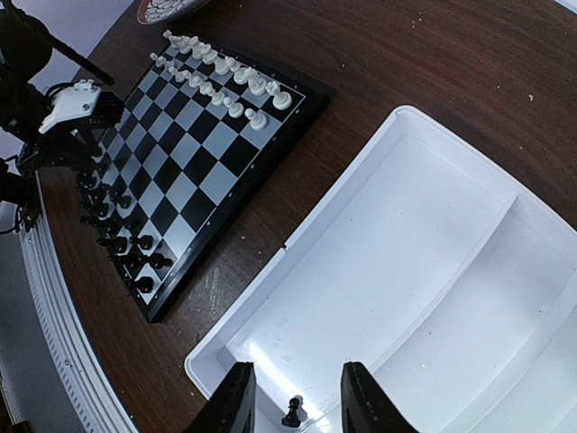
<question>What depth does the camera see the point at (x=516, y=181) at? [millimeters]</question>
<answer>162 mm</answer>
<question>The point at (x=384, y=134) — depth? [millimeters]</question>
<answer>203 mm</answer>
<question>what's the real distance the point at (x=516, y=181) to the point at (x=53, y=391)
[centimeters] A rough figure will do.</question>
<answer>67 cm</answer>
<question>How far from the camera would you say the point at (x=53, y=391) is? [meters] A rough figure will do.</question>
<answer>0.35 m</answer>
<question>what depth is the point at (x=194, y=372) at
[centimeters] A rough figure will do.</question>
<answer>22 cm</answer>
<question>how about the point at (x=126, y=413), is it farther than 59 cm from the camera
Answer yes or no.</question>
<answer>No</answer>
